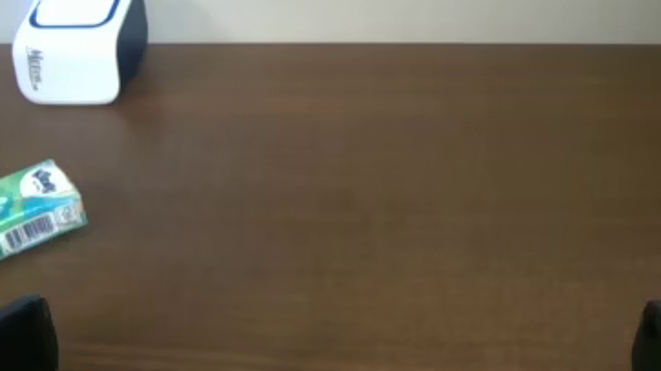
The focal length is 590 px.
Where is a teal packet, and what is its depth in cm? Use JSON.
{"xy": [20, 211], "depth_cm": 34.7}
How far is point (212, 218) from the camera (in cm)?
38.2
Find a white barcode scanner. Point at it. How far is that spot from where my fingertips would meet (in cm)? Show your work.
Where the fingertips would meet: at (340, 328), depth ≈ 9.5 cm
White barcode scanner: at (81, 41), depth ≈ 49.4 cm
Ahead = object depth - fingertip depth = 49.4 - 9.5 = 39.9 cm
Right of the fingertips ≈ -21.8 cm
Down from the fingertips ≈ -9.3 cm
Straight-line distance = sqrt(ahead^2 + right^2 + down^2) = sqrt(39.9^2 + (-21.8)^2 + (-9.3)^2) = 46.4 cm
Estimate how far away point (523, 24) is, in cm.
61.4
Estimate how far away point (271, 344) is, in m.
0.295
